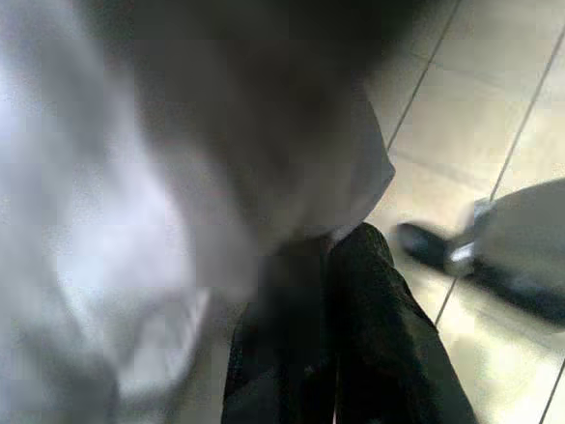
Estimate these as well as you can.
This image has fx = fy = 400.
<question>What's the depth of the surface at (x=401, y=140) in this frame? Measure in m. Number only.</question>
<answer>0.695</answer>
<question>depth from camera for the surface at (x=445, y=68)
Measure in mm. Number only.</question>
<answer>721</answer>
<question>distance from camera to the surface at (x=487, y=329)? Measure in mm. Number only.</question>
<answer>631</answer>
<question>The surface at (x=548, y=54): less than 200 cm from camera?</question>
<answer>yep</answer>
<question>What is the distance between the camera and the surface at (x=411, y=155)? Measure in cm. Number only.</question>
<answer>68.7</answer>
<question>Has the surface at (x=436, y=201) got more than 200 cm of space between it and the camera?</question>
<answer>nope</answer>
